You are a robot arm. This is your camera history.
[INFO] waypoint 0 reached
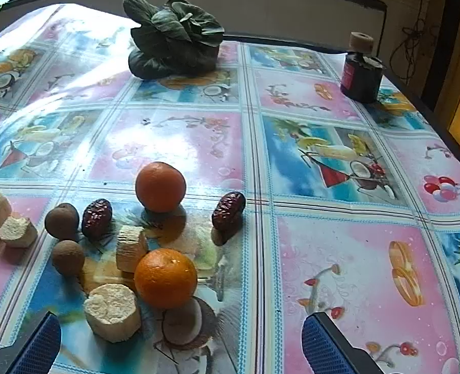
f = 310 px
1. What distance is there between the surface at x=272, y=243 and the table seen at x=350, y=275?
0.06 meters
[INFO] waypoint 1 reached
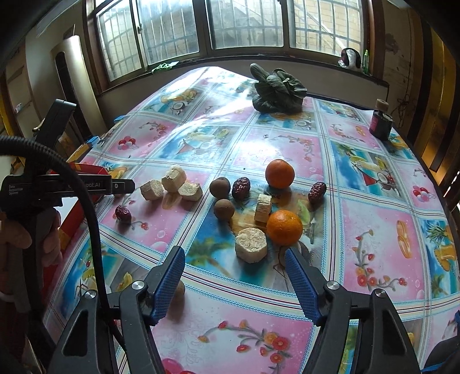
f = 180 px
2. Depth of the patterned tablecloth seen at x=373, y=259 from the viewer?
0.13 meters
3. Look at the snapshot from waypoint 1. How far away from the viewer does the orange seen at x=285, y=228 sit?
0.15 meters
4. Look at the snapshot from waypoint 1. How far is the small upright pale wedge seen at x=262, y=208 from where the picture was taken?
0.17 meters
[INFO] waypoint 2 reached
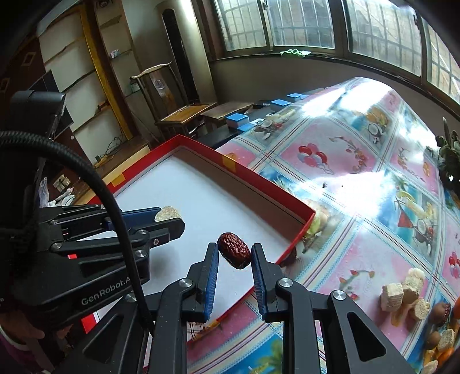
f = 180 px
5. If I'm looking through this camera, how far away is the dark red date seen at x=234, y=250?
0.12 meters
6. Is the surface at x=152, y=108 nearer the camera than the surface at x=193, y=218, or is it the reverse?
the surface at x=193, y=218
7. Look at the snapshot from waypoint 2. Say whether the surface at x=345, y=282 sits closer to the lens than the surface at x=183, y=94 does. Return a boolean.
true
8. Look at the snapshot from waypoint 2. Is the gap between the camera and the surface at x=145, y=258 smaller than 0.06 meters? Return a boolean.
false
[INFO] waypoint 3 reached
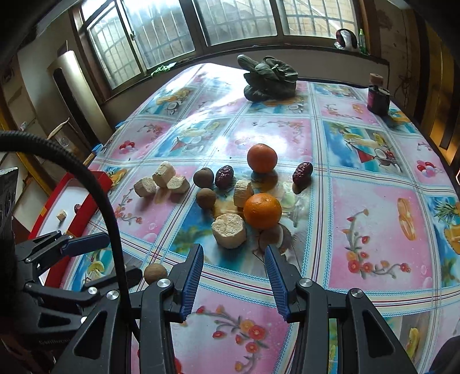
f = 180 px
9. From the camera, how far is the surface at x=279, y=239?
0.15 meters
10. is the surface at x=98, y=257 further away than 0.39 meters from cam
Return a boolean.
false
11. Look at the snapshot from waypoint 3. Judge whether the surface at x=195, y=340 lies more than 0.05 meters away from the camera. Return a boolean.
true
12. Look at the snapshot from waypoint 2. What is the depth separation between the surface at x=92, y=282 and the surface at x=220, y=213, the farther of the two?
0.15 meters
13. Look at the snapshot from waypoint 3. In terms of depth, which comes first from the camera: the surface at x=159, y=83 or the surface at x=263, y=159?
the surface at x=263, y=159
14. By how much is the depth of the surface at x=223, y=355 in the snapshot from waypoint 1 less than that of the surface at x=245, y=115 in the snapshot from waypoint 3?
0.22 meters
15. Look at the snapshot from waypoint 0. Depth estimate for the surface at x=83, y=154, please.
0.26 meters
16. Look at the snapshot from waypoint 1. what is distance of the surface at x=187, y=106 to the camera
0.39 meters
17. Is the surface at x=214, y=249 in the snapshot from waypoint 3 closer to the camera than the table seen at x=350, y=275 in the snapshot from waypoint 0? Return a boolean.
true
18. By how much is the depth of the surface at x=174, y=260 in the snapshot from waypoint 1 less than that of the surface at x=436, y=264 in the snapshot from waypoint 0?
0.11 meters
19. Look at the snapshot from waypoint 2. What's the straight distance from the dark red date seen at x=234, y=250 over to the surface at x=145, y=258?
0.06 meters
